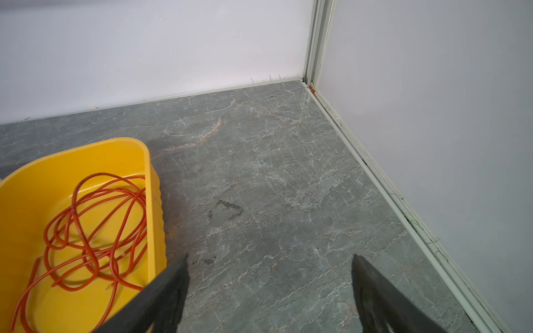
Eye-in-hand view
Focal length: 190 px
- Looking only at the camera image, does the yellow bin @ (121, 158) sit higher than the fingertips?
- Yes.
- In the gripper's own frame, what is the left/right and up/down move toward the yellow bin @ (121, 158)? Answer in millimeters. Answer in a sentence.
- The in-plane displacement from the gripper axis to the yellow bin @ (121, 158) amounts to 214 millimetres left and 35 millimetres down.
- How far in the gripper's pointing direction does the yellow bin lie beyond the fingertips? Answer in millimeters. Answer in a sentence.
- The fingertips would draw even with the yellow bin after a forward move of 185 millimetres.
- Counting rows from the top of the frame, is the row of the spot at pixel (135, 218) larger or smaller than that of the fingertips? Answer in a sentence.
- The row number is smaller for the spot at pixel (135, 218).
